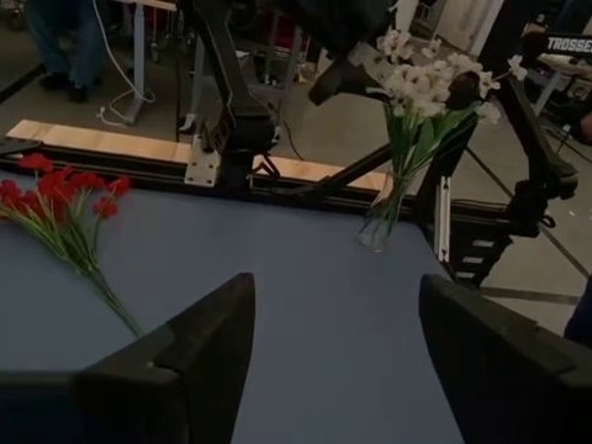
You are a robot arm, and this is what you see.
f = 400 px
**How far into the scene is point (201, 234), counting from the camera in centimeters?**
61.4 cm

**Point (115, 67) is it farther from camera than point (526, 386)? Yes or no?**
yes

**Compute the norm of the vector from point (6, 197) to point (334, 209). (in centimeters)**
50.1 cm

**Please determine whether point (111, 67) is closer to the camera than point (583, 236). Yes or no?**
no

**point (334, 209) or point (6, 197) nearer to camera**
point (6, 197)

**If I drew a straight line from point (115, 67) to point (526, 386), how long would it be in centimeters?**
386.0 cm

